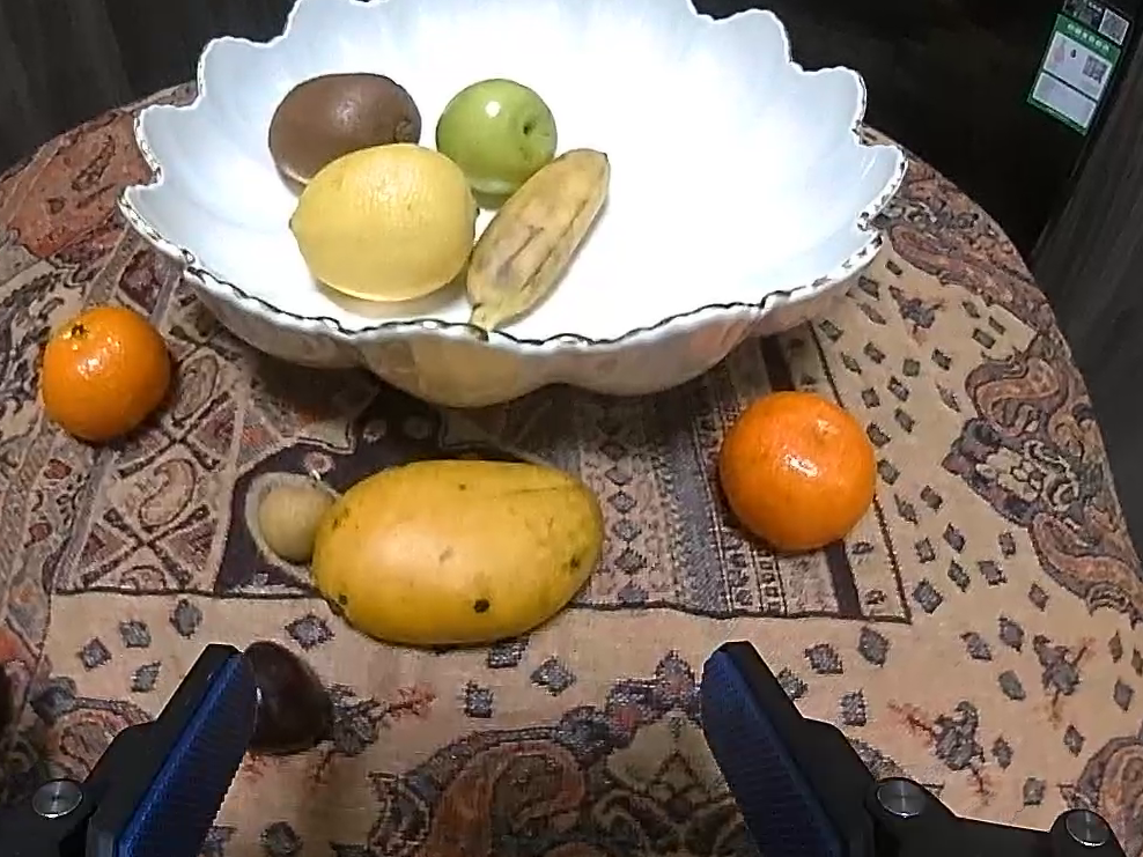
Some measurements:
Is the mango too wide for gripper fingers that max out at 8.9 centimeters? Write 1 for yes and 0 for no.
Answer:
0
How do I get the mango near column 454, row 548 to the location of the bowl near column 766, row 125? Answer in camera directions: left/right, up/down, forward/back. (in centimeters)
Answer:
13.1 centimeters right / 16.5 centimeters up / 9.9 centimeters forward
